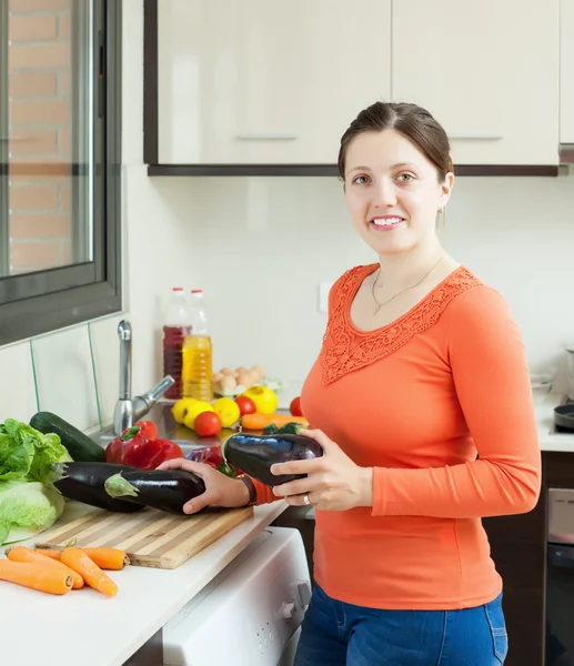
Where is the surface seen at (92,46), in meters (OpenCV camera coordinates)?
(-0.48, -0.71, 2.45)

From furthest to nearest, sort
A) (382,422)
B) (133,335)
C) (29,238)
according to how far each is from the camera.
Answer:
(133,335) > (29,238) > (382,422)

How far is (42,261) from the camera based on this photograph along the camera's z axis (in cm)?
231

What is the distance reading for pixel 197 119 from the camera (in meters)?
2.65

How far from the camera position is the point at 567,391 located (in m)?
2.89

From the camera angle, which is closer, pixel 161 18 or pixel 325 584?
pixel 325 584

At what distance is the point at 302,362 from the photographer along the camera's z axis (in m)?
3.04

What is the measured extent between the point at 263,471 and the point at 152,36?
159 centimetres

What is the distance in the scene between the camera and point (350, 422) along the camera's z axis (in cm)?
147

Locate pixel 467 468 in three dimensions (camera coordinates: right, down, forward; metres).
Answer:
(0.25, 0.19, 1.36)

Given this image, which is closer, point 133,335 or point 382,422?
point 382,422

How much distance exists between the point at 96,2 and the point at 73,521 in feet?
4.64

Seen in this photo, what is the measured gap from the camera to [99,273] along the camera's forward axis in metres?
2.52

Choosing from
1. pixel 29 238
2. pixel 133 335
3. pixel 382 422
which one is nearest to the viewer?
pixel 382 422

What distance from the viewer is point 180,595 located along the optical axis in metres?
1.33

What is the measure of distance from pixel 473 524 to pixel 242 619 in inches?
15.4

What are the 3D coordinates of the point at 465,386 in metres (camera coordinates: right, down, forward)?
(0.25, 0.07, 1.37)

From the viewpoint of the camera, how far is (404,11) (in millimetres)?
2533

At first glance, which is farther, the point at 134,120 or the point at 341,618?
the point at 134,120

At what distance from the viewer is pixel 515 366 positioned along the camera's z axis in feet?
4.40

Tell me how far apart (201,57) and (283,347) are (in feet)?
2.98

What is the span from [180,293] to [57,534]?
4.36 ft

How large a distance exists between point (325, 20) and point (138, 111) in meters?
0.55
